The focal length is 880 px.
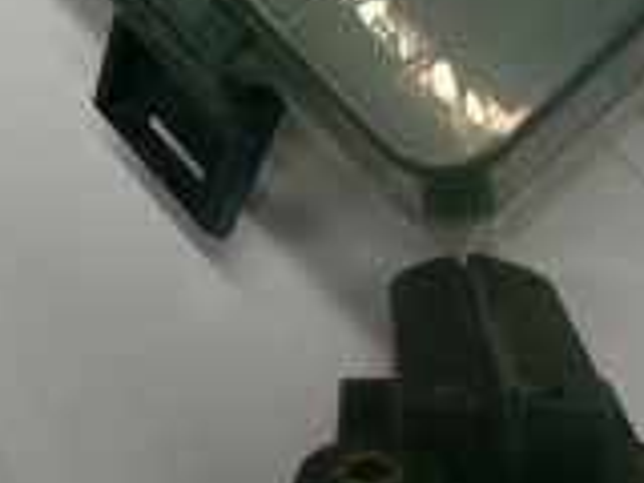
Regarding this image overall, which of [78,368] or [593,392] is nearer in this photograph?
[593,392]

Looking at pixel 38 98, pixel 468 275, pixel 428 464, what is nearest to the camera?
pixel 428 464

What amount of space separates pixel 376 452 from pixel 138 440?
0.059 m

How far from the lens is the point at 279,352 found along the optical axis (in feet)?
0.401

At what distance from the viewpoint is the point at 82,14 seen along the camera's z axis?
0.143 m

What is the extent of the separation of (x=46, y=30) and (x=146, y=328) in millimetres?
52

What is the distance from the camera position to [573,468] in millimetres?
74

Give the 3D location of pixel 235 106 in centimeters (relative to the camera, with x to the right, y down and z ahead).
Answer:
(-1.0, -1.5, 10.2)

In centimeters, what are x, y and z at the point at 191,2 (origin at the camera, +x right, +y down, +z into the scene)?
(-1.3, -2.4, 9.1)

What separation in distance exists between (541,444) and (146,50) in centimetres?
7.1

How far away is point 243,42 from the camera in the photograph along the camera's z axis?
0.092 m

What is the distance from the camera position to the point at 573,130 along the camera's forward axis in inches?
3.28

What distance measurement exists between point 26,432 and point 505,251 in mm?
73

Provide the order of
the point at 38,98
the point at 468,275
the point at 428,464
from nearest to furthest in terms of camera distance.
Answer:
the point at 428,464 < the point at 468,275 < the point at 38,98

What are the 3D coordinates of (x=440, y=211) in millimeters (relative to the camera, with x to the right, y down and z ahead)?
(11, -3, 80)

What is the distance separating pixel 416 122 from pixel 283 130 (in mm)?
55

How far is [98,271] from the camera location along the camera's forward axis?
0.430ft

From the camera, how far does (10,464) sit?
126 mm

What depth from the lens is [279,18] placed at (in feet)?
0.270

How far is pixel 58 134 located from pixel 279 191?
37 mm

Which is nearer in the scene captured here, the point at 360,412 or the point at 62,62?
the point at 360,412

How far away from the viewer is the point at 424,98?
0.077 metres
